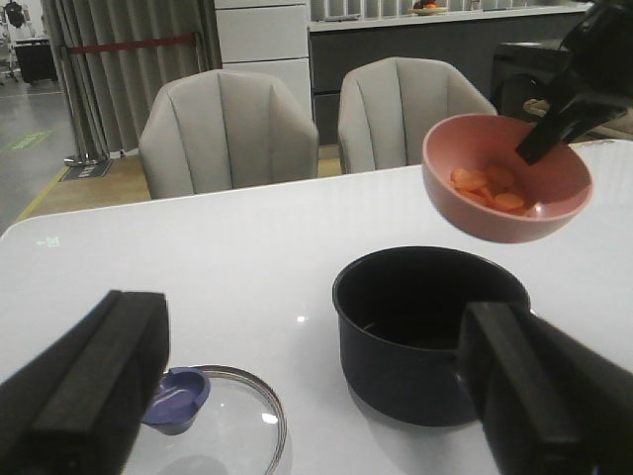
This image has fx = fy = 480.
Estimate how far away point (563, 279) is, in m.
0.601
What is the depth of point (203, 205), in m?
0.894
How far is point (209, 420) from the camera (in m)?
0.431
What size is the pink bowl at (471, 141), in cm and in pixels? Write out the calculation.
Physical size ~ 12.6 cm
Opposite edges: (423, 178), (590, 178)
Size in the image = 590 - 423 = 167 px
